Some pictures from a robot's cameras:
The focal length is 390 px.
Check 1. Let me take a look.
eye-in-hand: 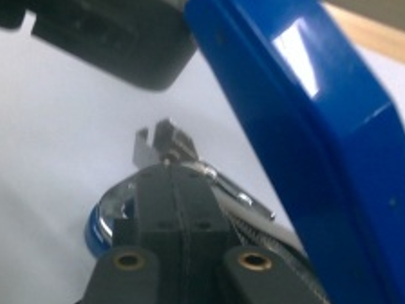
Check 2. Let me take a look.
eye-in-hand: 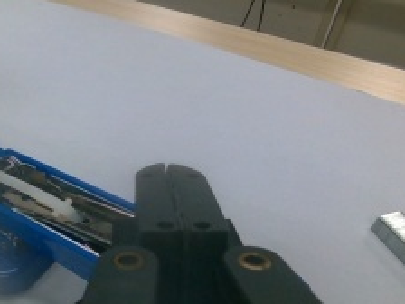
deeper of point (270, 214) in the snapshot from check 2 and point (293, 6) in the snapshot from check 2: point (293, 6) in the snapshot from check 2
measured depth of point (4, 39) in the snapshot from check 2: 27 cm
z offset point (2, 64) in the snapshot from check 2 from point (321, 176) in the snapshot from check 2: 4 cm
